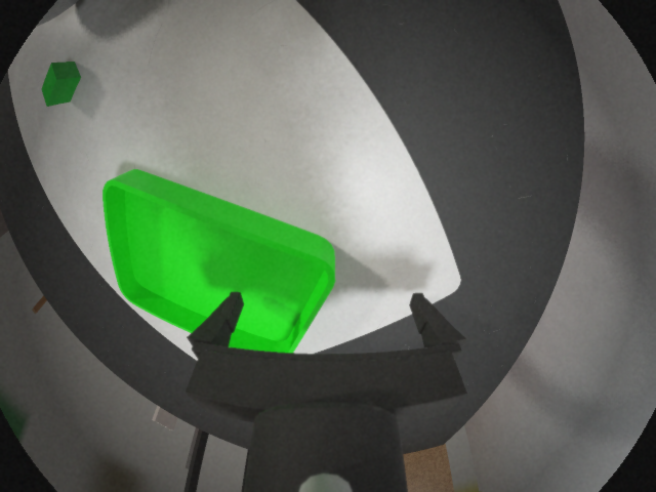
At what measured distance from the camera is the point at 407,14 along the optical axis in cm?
6.4

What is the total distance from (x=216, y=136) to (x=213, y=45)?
2.02 inches

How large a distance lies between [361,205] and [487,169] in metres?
0.080

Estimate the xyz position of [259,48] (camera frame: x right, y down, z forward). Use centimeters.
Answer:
(-3.2, -9.3, 7.5)

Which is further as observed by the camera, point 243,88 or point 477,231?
point 477,231

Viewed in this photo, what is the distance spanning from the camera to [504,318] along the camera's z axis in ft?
0.575

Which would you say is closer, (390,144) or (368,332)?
(390,144)

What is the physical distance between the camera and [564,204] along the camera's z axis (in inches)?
4.33

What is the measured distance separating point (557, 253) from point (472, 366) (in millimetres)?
177

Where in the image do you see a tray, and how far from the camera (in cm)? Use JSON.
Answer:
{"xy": [214, 260], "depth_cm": 13.5}

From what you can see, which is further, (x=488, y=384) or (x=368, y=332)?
(x=488, y=384)

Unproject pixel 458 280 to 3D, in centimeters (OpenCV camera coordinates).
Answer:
(9.5, 2.5, 14.5)

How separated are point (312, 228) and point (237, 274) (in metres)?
0.060

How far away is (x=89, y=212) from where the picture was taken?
0.117 metres

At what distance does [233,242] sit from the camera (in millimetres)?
127

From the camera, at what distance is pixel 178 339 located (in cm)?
19.6

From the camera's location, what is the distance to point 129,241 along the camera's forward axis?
12.8 cm

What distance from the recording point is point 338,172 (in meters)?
0.109
